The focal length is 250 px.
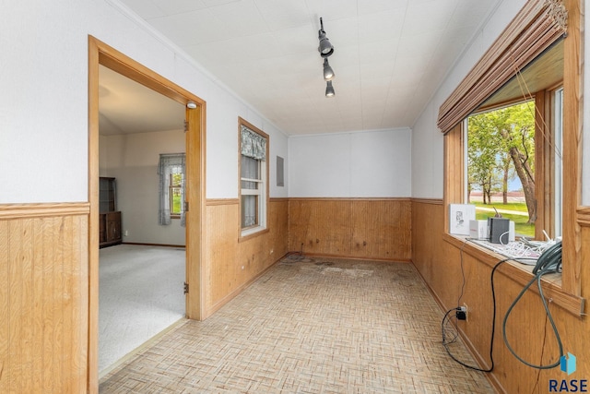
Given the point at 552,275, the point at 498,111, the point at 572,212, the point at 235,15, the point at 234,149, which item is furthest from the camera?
the point at 234,149

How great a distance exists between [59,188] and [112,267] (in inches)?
142

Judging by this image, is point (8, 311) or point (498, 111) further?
point (498, 111)

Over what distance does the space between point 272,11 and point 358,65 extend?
3.33ft

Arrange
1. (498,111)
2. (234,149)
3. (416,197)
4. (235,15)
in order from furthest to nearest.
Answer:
1. (416,197)
2. (234,149)
3. (498,111)
4. (235,15)

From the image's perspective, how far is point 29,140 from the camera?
1213 millimetres

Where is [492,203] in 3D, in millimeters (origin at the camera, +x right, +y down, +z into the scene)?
(1865, 61, 2379)

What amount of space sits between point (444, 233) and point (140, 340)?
9.71 feet

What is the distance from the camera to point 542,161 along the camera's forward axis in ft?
6.54

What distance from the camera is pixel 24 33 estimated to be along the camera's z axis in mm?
1188

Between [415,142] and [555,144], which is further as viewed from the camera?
[415,142]

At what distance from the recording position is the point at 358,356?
1.91m

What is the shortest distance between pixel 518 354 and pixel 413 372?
643 millimetres

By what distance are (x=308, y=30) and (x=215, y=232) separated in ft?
6.69

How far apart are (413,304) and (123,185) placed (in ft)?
21.7

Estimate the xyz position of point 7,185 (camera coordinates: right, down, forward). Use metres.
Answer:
(-1.30, -0.05, 1.14)

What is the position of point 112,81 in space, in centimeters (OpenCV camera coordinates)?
(-251, -159, 347)

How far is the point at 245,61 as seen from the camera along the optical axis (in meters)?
2.35

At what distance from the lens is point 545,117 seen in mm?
1944

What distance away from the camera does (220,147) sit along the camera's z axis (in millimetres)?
2805

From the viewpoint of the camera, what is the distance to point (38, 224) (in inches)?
49.1

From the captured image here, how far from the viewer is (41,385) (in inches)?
49.4
